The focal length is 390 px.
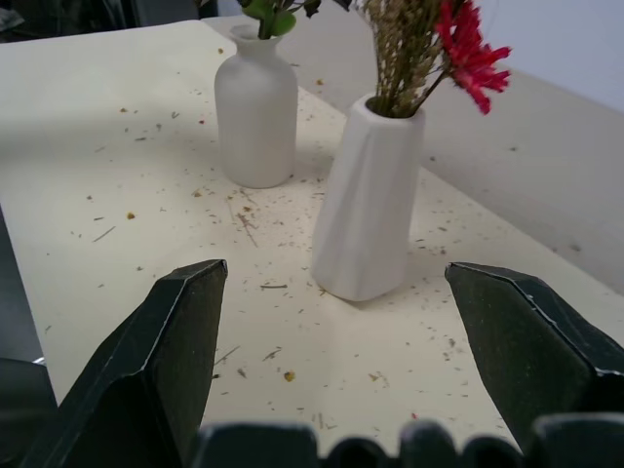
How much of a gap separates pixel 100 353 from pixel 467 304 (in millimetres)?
80

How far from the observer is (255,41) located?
0.305 meters

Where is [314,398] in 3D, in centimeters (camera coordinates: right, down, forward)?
(0.3, 10.4, 24.2)

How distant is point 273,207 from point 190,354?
0.303 metres

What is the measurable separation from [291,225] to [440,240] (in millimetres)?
138

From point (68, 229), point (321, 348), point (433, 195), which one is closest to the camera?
point (321, 348)

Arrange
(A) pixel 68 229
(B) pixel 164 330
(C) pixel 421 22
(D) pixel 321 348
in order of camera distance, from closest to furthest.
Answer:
1. (B) pixel 164 330
2. (C) pixel 421 22
3. (D) pixel 321 348
4. (A) pixel 68 229

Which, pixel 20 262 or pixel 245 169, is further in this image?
pixel 245 169

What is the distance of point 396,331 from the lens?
0.282 metres

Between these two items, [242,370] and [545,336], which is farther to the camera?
[242,370]

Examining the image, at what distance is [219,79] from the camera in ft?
1.091

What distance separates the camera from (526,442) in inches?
2.80

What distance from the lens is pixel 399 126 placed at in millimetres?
211

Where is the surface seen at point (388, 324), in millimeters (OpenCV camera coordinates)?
(59, 68, 286)

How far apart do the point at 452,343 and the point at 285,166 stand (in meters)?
0.221

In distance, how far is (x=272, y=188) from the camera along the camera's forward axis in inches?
15.45

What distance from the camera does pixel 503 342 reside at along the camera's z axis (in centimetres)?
7.8

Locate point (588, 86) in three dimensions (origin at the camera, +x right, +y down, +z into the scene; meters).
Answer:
(0.428, -0.225, 0.588)

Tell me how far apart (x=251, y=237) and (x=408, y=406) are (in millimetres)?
183

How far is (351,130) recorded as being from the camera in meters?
0.228

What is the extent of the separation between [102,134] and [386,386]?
405mm

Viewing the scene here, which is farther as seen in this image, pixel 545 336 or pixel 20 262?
pixel 20 262

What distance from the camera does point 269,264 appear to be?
0.319 metres
